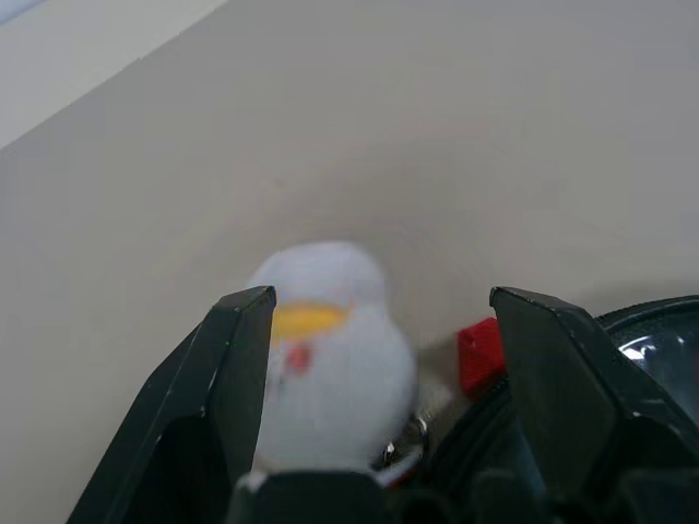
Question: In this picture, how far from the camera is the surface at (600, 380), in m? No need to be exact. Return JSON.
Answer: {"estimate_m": 0.06}

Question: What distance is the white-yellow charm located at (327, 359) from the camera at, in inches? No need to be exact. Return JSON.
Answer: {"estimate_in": 5}

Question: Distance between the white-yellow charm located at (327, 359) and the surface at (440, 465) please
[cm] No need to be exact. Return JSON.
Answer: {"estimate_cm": 5}

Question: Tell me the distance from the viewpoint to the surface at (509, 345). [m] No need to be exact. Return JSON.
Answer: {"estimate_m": 0.10}

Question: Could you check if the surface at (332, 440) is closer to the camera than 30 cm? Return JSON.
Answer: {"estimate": true}

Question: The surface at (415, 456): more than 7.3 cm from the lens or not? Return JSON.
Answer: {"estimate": true}

